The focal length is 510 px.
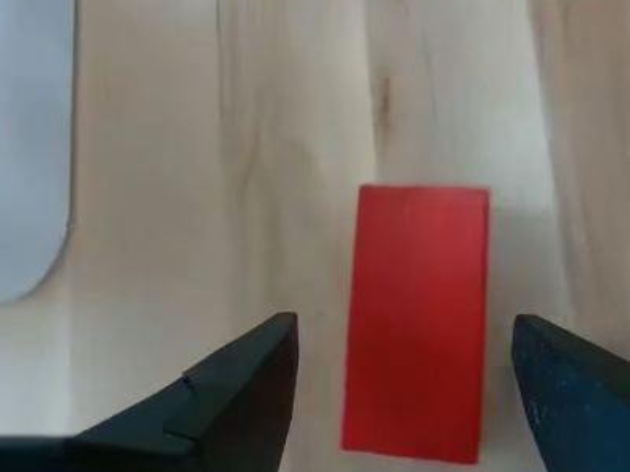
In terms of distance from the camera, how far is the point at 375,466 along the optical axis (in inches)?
4.87

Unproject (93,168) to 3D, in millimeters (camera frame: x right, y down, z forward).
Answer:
(-67, -21, 164)

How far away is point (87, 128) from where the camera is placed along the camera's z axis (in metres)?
0.17

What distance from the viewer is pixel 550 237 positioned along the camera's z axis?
0.12m

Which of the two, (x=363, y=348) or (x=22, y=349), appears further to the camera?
(x=22, y=349)

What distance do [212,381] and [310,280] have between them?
6.5 centimetres

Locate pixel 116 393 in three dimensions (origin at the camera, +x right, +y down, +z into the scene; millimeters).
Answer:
(-55, 44, 148)

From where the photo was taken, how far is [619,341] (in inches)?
4.41

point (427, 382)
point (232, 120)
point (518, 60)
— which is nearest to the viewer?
point (427, 382)

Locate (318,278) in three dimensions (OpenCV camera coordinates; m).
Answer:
(0.001, 0.011, 0.137)

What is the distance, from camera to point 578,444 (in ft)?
0.25

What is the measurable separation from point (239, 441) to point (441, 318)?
0.05 meters

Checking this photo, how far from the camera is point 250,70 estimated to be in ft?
0.51

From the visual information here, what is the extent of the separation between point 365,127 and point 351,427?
7.9 centimetres

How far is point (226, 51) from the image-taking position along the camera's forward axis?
6.23 inches

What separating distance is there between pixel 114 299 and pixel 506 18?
0.14m

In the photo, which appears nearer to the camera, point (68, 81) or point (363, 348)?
point (363, 348)

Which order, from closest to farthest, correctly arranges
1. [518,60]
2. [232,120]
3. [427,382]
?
[427,382] < [518,60] < [232,120]

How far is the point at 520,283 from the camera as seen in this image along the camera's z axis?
121mm

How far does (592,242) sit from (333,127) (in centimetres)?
7.4

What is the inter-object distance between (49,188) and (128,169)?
0.071ft

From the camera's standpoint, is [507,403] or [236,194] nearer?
[507,403]

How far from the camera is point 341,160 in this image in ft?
0.46
